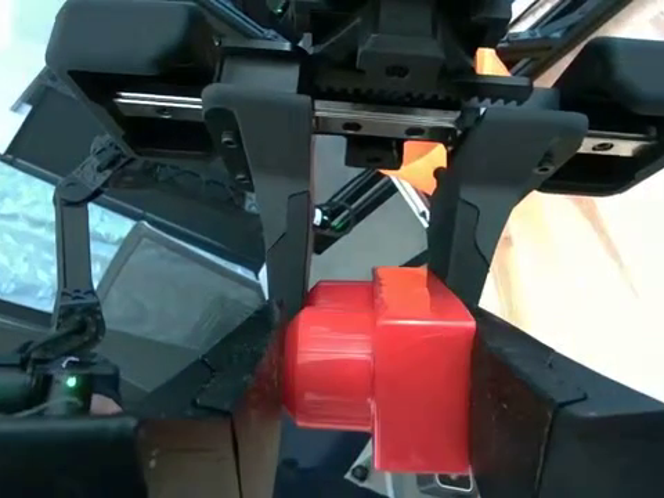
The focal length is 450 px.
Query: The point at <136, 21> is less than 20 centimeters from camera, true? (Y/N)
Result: Y
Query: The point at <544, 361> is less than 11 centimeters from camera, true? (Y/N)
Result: Y
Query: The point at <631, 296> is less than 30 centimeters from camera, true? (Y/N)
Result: N
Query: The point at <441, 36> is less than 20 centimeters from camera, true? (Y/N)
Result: Y
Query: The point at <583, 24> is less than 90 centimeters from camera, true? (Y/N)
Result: Y
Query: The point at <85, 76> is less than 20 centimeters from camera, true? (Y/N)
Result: Y
